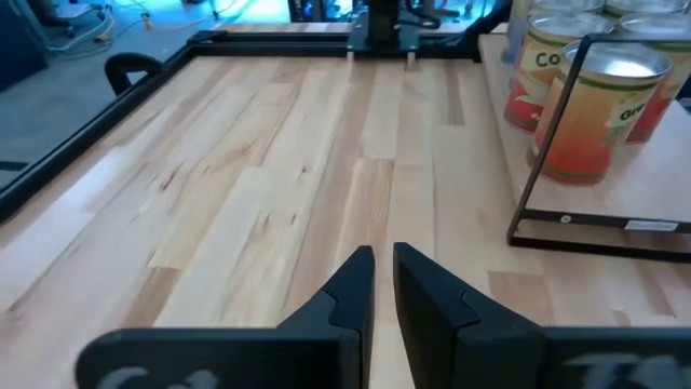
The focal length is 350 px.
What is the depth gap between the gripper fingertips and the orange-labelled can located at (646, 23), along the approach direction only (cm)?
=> 23.8 cm
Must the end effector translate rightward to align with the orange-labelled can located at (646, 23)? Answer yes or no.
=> Yes
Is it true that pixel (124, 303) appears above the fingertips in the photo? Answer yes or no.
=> No
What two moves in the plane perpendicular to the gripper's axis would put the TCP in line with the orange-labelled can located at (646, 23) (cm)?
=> Right: 24.6 cm, up: 9.5 cm
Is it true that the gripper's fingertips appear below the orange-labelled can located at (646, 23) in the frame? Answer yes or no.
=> Yes
